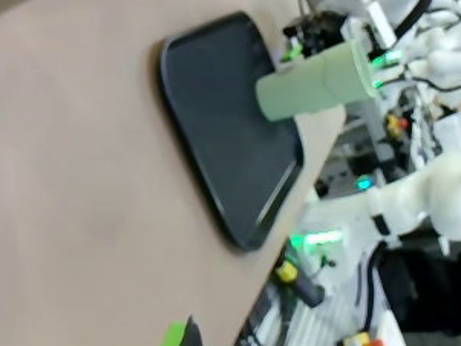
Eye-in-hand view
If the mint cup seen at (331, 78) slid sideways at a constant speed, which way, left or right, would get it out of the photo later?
Left.
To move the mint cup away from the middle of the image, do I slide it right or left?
Right.
